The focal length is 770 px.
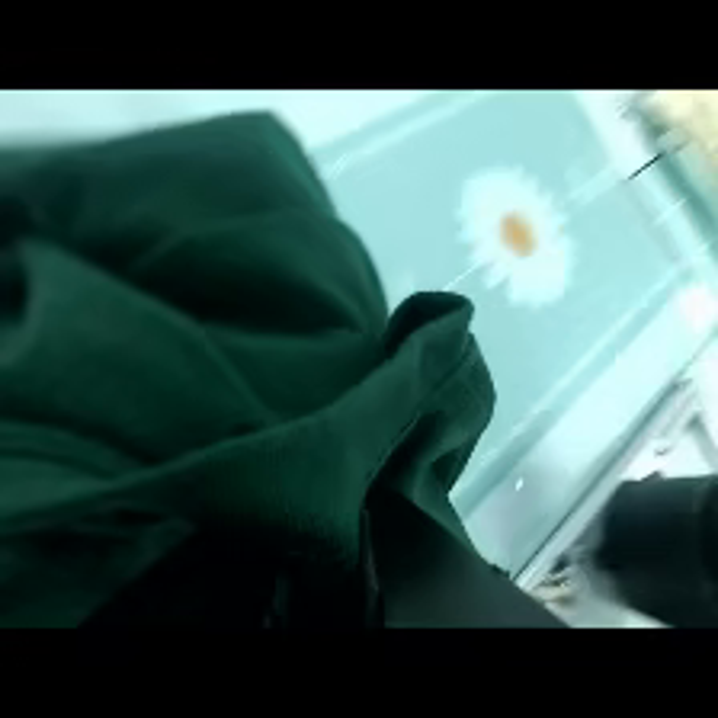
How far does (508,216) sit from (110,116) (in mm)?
311

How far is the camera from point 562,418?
0.575 metres

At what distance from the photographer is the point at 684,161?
0.754 meters

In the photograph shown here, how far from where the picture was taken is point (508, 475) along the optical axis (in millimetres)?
530

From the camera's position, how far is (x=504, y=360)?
0.556 meters

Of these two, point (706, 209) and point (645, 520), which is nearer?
point (645, 520)

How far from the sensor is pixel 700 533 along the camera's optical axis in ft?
1.557

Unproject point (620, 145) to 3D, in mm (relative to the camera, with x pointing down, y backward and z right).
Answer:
(-207, -706, 262)

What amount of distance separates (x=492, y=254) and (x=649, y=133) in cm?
27.7

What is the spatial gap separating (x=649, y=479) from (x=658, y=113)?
1.263 ft

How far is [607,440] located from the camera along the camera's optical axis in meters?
0.597

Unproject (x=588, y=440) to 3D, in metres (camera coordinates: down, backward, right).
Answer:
(0.053, -0.584, 0.192)

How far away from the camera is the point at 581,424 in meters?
0.585

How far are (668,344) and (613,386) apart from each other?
0.310 feet

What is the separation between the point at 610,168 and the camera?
0.690m

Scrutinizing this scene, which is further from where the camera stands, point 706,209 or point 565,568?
point 706,209

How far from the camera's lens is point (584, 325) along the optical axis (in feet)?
2.026

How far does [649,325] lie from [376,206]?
289 millimetres

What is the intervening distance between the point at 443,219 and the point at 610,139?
24.3 cm

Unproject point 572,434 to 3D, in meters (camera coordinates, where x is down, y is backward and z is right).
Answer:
(0.047, -0.576, 0.178)
